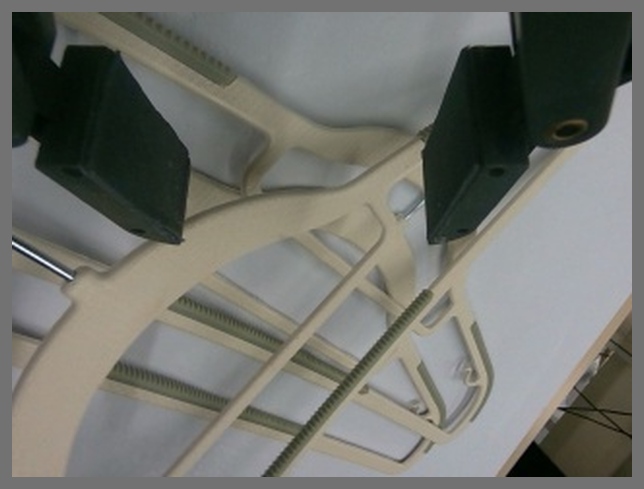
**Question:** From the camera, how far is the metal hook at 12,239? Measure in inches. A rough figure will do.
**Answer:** 5 inches

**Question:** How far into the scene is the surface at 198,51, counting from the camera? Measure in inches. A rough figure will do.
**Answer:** 5 inches

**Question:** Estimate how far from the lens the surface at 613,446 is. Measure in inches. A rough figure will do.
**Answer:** 49 inches

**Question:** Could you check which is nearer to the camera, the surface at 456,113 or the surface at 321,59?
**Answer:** the surface at 456,113

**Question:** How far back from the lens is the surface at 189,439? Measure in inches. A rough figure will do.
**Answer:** 9 inches

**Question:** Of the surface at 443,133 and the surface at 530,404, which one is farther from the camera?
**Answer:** the surface at 530,404

